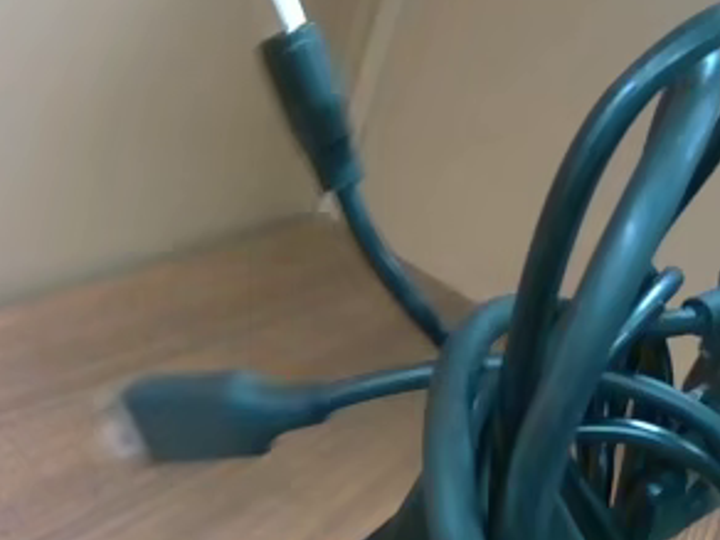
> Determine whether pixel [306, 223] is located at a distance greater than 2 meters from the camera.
No
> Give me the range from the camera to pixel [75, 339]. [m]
It's roughly 0.726 meters from the lens.
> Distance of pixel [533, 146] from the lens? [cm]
It's about 86.5 centimeters away.
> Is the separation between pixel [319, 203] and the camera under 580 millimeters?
No
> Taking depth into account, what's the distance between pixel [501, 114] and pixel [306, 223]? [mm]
Somewhere around 290 millimeters.
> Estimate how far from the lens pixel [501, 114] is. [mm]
About 879 millimeters.
